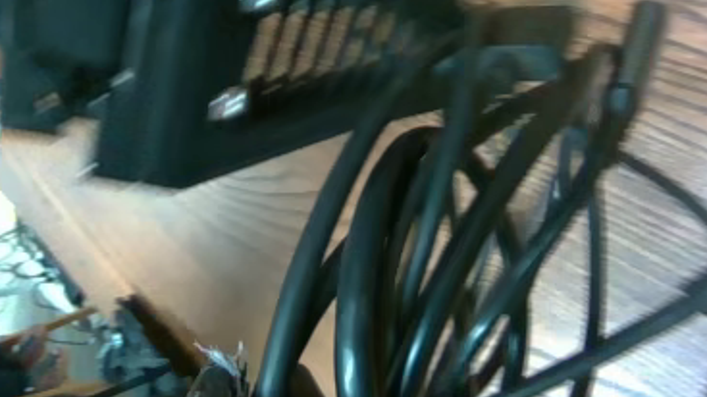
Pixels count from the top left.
I want to know how far pixel <272, 174> is from the camera. Round it. -> 46 cm
Is it more than 17 cm from the camera to pixel <704, 247>? (yes/no) -> yes
Is pixel <0, 299> or pixel <228, 164> the nearer one? -> pixel <228, 164>
what is the distance from camera to pixel <326, 108> minus the distance to pixel <128, 120>
Round it. -> 3 cm
